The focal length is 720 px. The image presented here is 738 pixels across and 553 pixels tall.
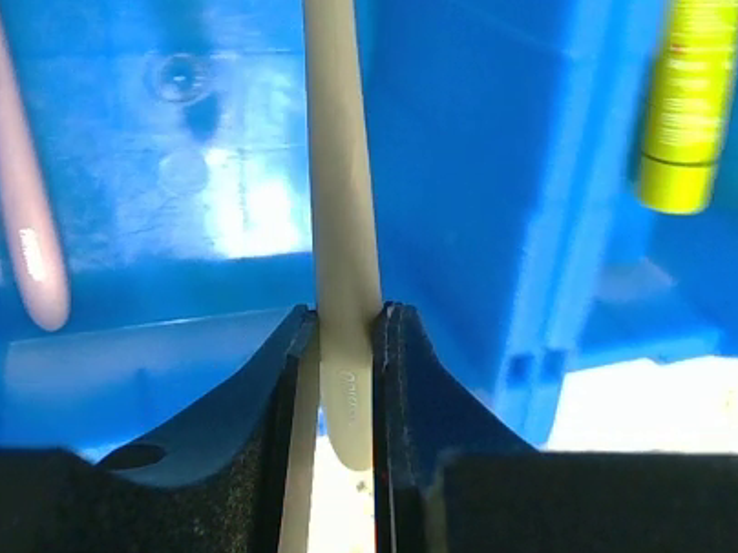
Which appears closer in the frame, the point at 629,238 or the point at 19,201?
the point at 19,201

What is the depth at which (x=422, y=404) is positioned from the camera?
9.2cm

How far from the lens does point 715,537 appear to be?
0.103ft

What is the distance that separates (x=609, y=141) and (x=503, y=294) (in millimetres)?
46

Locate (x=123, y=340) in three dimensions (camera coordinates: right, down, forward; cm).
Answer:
(-8.9, 2.3, 26.2)

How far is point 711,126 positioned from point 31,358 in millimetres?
267

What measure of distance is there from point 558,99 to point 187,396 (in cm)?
16.3

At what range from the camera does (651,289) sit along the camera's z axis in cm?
32.3

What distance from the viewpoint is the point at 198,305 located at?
0.898ft

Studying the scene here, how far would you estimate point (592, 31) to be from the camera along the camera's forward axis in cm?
14.3

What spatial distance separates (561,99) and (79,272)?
0.583 feet

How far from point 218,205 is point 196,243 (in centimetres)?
1.7

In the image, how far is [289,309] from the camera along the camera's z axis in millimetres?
288

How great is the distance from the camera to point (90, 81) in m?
0.220

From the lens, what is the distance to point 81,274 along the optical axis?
25.1 cm

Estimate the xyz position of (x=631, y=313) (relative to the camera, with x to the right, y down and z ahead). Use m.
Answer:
(0.115, 0.016, 0.313)

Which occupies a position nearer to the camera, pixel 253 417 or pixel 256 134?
pixel 253 417

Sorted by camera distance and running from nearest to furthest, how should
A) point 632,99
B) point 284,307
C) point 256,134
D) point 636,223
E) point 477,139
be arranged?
point 632,99 → point 477,139 → point 256,134 → point 284,307 → point 636,223

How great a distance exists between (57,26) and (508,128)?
13.8 centimetres

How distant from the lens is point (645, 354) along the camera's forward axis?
0.304 meters

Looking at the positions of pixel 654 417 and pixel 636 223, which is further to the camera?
pixel 654 417

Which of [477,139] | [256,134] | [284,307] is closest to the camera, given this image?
[477,139]

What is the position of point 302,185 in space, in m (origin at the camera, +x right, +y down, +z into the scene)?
(-0.024, -0.034, 0.263)
